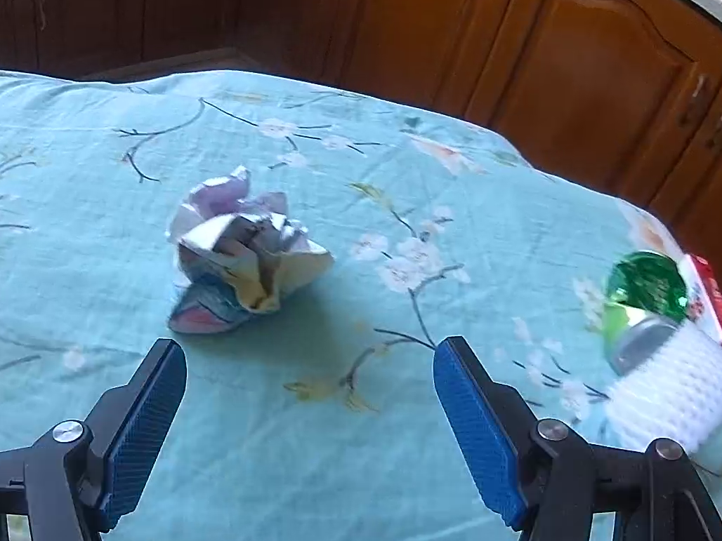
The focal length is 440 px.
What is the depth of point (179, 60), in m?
1.325
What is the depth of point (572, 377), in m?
0.213
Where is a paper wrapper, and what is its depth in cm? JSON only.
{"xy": [242, 256], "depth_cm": 17.6}
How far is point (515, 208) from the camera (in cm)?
31.8
